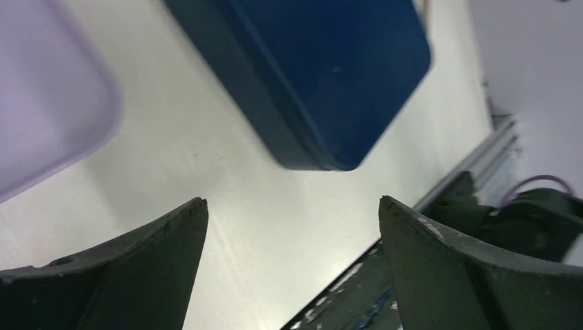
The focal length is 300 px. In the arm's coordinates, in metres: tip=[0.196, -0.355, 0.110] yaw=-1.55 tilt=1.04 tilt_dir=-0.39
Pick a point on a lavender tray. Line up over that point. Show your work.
Lavender tray: pixel (42, 103)
Going straight down, the gripper lands at: (220, 193)
Gap right in the picture ≈ -0.108 m
Gap up in the picture ≈ 0.056 m
Picture right, in the arm's axes = (cos(yaw), sin(yaw)) = (cos(-1.55), sin(-1.55)) = (0.021, -1.000)
Picture up, in the arm's axes = (-sin(yaw), cos(yaw)) = (1.000, 0.021)
Move = gap right × picture right + gap up × picture up = -0.108 × (0.021, -1.000) + 0.056 × (1.000, 0.021) = (0.054, 0.109) m
Target = tip + move = (0.196, -0.355) + (0.054, 0.109) = (0.250, -0.246) m
Length of the move = √(0.054² + 0.109²) = 0.122 m
Lined up already (within 0.02 m)? 0.122 ≥ 0.02, so no
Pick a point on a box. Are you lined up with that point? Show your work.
Box: pixel (303, 76)
Going straight down, the gripper lands at: (220, 193)
Gap right in the picture ≈ 0.033 m
Gap up in the picture ≈ 0.080 m
Picture right, in the arm's axes = (cos(yaw), sin(yaw)) = (cos(-1.55), sin(-1.55)) = (0.021, -1.000)
Picture up, in the arm's axes = (-sin(yaw), cos(yaw)) = (1.000, 0.021)
Move = gap right × picture right + gap up × picture up = 0.033 × (0.021, -1.000) + 0.080 × (1.000, 0.021) = (0.081, -0.031) m
Target = tip + move = (0.196, -0.355) + (0.081, -0.031) = (0.277, -0.386) m
Length of the move = √(0.081² + (-0.031)²) = 0.087 m
Lined up (within 0.02 m)? 0.087 ≥ 0.02, so no
